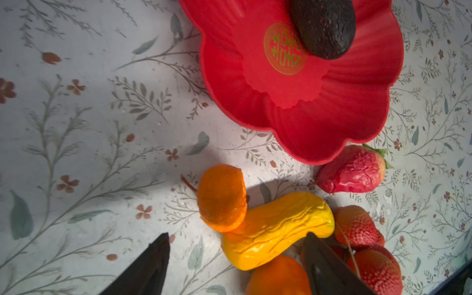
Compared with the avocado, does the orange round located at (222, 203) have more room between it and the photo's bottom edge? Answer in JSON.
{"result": "no"}
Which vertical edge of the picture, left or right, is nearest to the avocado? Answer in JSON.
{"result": "right"}
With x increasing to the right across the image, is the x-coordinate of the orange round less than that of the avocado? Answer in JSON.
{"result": "yes"}
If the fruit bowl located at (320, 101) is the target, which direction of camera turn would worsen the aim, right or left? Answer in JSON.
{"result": "left"}
